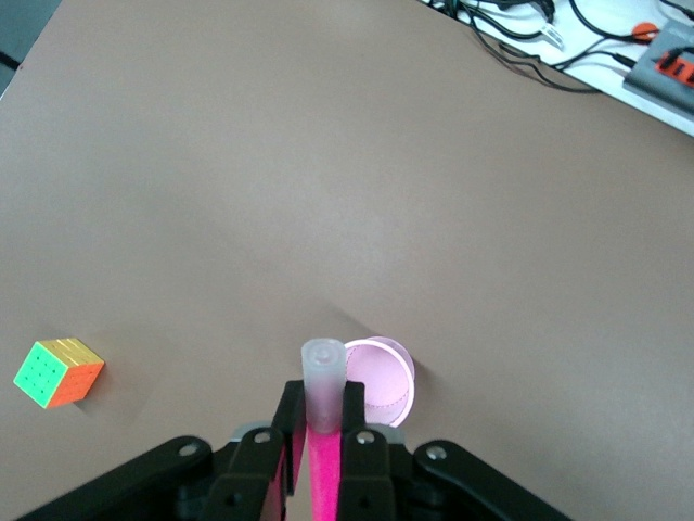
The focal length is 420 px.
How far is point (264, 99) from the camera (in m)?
0.555
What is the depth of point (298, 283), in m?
0.522
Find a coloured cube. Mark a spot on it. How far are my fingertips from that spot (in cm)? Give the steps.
Where the fingertips would meet: pixel (323, 424), depth ≈ 16.4 cm
Coloured cube: pixel (59, 373), depth ≈ 51.0 cm
Forward = object depth - fingertip depth = 51.0 - 16.4 = 34.6 cm
Right of the fingertips ≈ -34.6 cm
Down from the fingertips ≈ 7.1 cm
Total distance = √(forward² + right² + down²) = √(34.6² + (-34.6)² + 7.1²) = 49.4 cm
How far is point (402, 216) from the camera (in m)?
0.504
